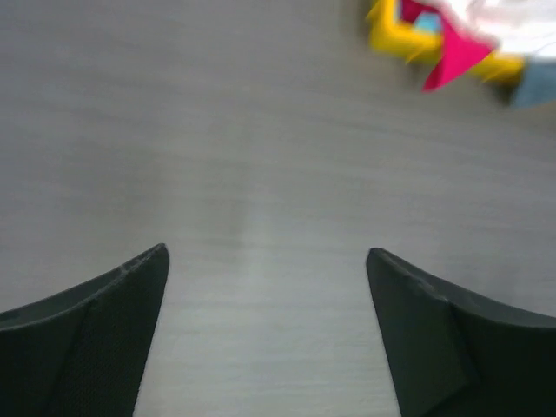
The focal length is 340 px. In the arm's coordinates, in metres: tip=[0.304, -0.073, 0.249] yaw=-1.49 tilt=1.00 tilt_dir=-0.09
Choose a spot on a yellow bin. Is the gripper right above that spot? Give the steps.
Yellow bin: at (393, 36)
Spot straight below the gripper: (217, 248)
Gap right in the picture ≈ 0.186 m
Gap up in the picture ≈ 0.242 m
Picture right, in the arm's axes = (cos(yaw), sin(yaw)) = (cos(-1.49), sin(-1.49)) = (0.081, -0.997)
Picture up, in the arm's axes = (-sin(yaw), cos(yaw)) = (0.997, 0.081)
Move = gap right × picture right + gap up × picture up = 0.186 × (0.081, -0.997) + 0.242 × (0.997, 0.081) = (0.256, -0.166) m
Goal = tip + move = (0.304, -0.073) + (0.256, -0.166) = (0.560, -0.239) m
Distance to move = √(0.256² + (-0.166)²) = 0.305 m
Lined up (within 0.02 m)? 0.305 ≥ 0.02, so no
